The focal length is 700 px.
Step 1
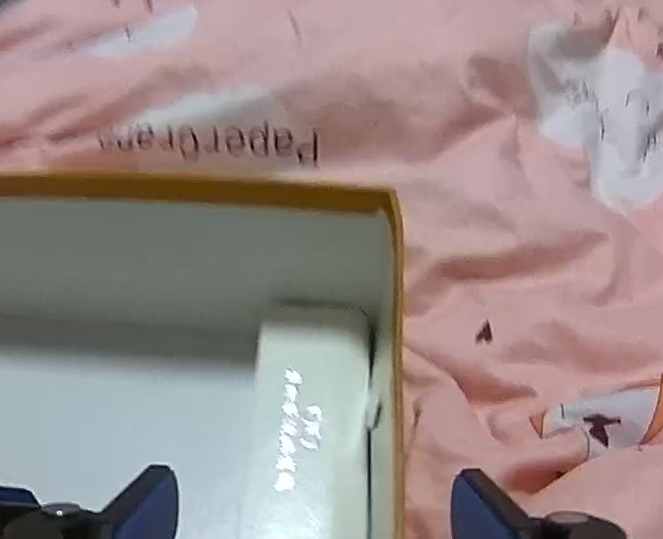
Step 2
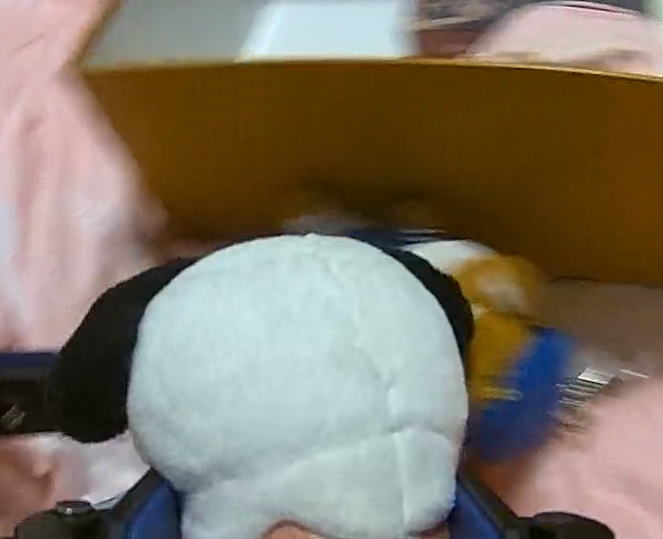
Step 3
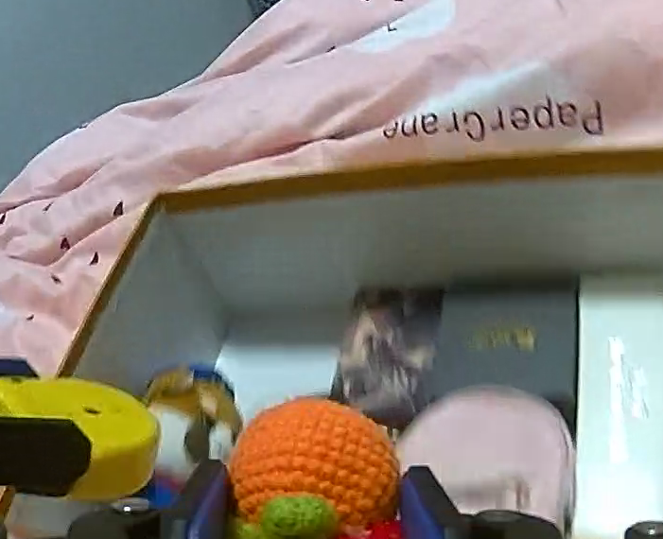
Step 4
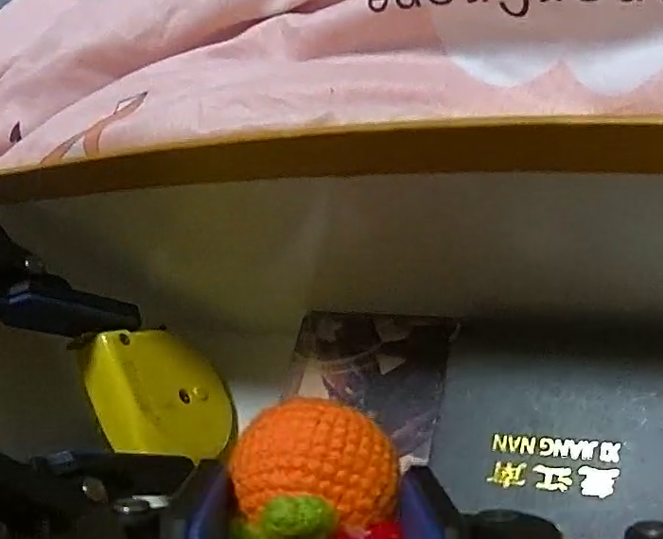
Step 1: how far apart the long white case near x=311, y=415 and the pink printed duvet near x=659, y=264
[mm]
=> Roughly 260 millimeters in a straight line.
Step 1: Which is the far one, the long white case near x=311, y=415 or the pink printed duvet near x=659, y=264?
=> That would be the pink printed duvet.
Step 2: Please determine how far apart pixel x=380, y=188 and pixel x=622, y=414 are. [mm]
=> The distance is about 129 millimeters.
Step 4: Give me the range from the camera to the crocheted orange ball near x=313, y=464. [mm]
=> About 136 millimeters from the camera.
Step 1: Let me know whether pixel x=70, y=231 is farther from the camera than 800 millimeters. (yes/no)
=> no
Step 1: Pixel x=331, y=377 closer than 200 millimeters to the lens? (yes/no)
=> no
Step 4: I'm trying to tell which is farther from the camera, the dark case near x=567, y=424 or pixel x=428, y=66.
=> Pixel x=428, y=66 is farther.
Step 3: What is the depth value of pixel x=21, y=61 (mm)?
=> 1499 millimeters, roughly.
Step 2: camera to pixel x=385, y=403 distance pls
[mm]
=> About 113 millimeters from the camera.
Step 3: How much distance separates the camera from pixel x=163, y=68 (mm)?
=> That's 1891 millimeters.
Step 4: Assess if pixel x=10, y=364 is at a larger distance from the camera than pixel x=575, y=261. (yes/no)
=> yes
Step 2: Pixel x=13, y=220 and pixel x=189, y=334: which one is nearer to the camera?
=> The nearer one is pixel x=189, y=334.
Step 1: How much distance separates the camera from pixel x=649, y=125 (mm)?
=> 545 millimeters or so.
